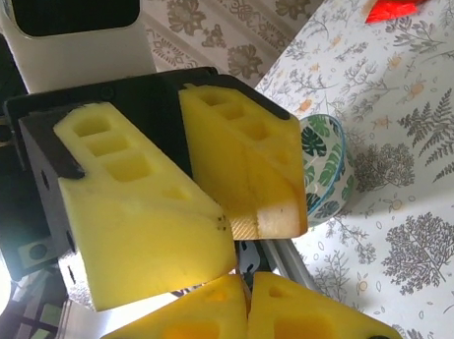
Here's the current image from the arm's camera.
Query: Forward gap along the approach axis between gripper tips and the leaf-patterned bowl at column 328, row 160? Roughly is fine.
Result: About 285 millimetres along the axis.
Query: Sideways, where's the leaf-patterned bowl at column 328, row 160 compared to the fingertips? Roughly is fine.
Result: Something like 90 millimetres right.
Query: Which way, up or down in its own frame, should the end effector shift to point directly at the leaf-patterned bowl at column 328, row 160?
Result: It's down in the gripper's frame.
